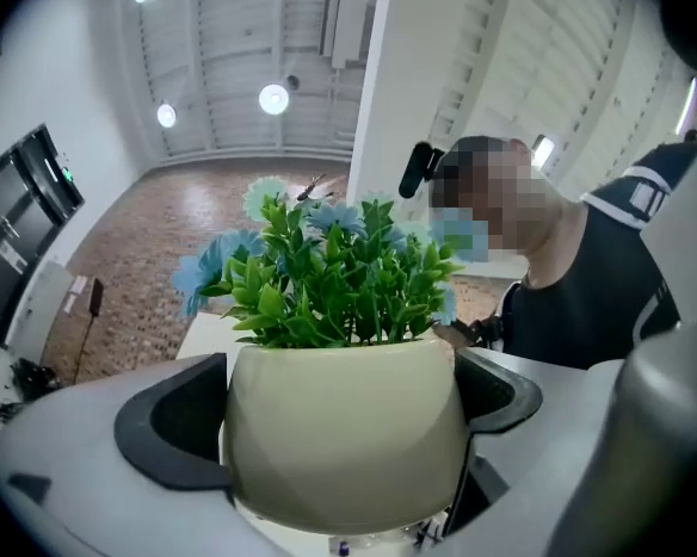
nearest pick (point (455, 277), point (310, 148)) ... point (455, 277)
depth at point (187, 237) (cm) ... 191
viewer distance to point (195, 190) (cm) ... 248
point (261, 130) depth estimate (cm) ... 330
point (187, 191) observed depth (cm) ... 244
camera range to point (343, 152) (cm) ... 382
